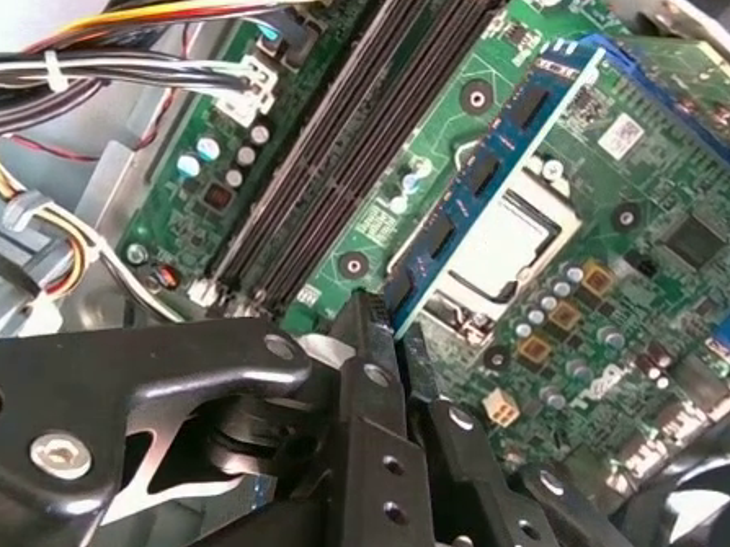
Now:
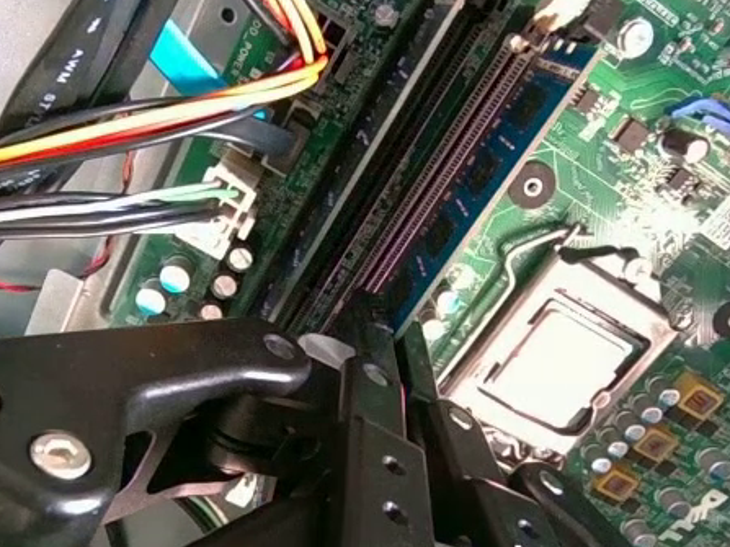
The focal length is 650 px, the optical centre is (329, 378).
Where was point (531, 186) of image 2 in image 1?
[476, 99]
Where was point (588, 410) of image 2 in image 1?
[514, 284]
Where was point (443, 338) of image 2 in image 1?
[406, 217]
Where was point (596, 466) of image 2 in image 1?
[519, 331]
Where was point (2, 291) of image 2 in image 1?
[68, 160]
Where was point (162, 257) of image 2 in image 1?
[198, 134]
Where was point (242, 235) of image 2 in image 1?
[263, 111]
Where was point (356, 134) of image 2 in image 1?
[350, 45]
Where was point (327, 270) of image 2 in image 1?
[321, 152]
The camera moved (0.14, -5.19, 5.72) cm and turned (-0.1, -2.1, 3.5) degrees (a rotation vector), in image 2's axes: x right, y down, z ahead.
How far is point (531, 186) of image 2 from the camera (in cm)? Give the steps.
Match in image 1: (476, 99)
Lens distortion: small
Corrected for the turn = (476, 99) rotated by (0.1, 2.1, -3.5) degrees = (484, 86)
Parallax in y = 86 - 186 = -100 px
Pixels from centre = 86 - 378 = -292 px
Depth = (focal length · move down - pixels from centre · move ahead) / parallax = (650 · (-5.19) - (-292) · 5.72) / (-100) = (-3373.5 - (-1670.24)) / (-100) = -1703.26 / (-100) = 17.0 cm
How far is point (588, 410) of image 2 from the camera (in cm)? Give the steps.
Match in image 1: (514, 284)
Lens distortion: small
Corrected for the turn = (514, 284) rotated by (0.1, 2.1, -3.5) degrees = (534, 270)
Parallax in y = 270 - 410 = -140 px
Pixels from centre = 270 - 378 = -108 px
Depth = (focal length · move down - pixels from centre · move ahead) / parallax = (650 · (-5.19) - (-108) · 5.72) / (-140) = (-3373.5 - (-617.76)) / (-140) = -2755.74 / (-140) = 19.7 cm
